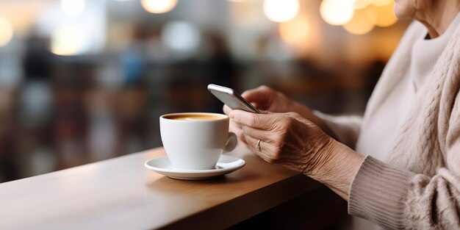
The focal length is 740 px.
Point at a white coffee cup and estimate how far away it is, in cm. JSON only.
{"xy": [195, 139], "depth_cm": 109.1}
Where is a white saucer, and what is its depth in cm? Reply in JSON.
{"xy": [195, 174], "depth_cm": 107.5}
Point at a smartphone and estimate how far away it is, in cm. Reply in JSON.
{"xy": [231, 98], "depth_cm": 110.7}
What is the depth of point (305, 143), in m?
1.147
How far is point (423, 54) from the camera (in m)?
1.366
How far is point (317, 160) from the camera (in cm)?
114.7
